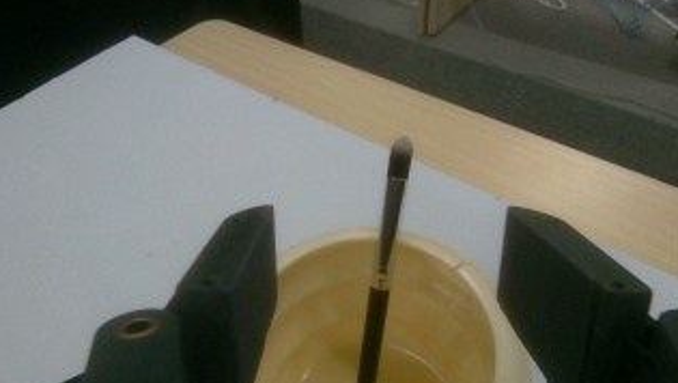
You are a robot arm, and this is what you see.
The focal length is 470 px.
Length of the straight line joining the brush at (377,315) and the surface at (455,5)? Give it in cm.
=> About 184.8 cm apart.
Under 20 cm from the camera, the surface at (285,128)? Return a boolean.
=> False
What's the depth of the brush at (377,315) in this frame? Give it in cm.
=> 16.3 cm.
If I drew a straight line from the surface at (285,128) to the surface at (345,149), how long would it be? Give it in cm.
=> That's roughly 5.5 cm.
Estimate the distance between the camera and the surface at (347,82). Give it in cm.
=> Approximately 44.5 cm.
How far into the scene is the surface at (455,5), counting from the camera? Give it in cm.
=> Roughly 179.6 cm from the viewpoint.
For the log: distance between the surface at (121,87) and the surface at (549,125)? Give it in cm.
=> Looks like 129.0 cm.
